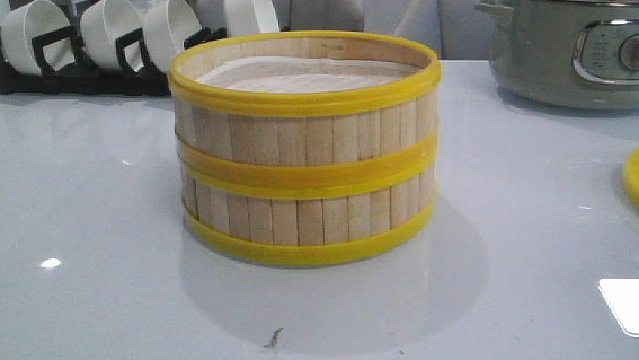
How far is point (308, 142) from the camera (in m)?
0.37
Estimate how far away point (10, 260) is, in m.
0.42
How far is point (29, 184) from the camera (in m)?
0.53
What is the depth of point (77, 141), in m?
0.63
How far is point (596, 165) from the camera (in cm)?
56.9
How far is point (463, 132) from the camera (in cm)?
65.0
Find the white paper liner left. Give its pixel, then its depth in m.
(269, 72), 0.541 m
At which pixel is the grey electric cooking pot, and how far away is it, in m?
(548, 53), 0.668 m
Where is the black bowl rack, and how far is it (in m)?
(59, 66), 0.853 m
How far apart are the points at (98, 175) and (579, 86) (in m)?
0.55
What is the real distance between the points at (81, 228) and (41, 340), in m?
0.14
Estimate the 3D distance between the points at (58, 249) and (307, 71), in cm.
27.3
